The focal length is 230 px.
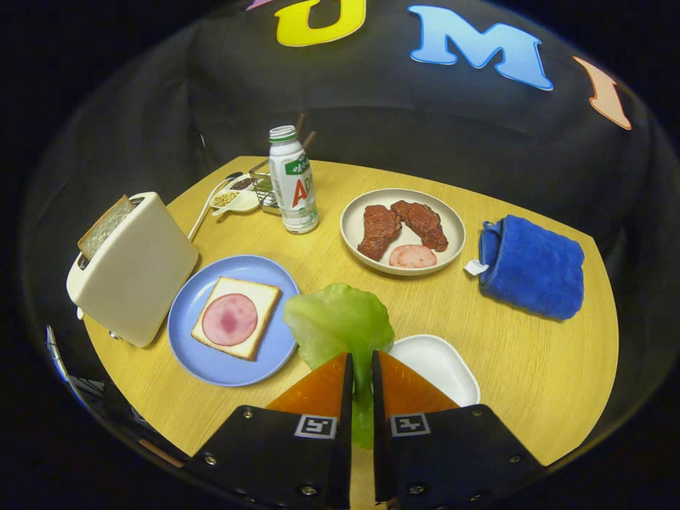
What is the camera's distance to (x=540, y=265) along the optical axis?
0.204 metres

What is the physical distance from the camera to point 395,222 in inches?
13.94

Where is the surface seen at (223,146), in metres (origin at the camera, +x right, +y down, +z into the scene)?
(-0.475, -0.492, 0.716)

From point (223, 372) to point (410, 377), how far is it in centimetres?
22.6

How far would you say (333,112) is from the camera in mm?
485

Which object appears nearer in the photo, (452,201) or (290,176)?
(290,176)

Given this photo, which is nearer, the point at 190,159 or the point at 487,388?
the point at 487,388

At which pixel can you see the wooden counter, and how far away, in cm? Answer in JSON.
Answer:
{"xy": [524, 354], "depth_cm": 19.0}

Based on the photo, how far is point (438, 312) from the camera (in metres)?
0.254

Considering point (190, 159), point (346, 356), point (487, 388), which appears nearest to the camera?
point (346, 356)

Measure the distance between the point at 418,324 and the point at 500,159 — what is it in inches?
18.96

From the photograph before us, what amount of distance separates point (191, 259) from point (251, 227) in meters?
0.142

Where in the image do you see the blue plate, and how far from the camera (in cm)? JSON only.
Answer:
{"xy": [212, 365], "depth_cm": 21.5}

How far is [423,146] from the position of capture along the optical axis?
471mm

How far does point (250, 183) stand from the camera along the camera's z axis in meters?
0.536

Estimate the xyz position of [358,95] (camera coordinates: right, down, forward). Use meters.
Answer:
(0.031, -0.454, 0.425)

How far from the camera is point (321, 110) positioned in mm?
491

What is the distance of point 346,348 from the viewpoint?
14.0 cm

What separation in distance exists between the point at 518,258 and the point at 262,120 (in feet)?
2.535
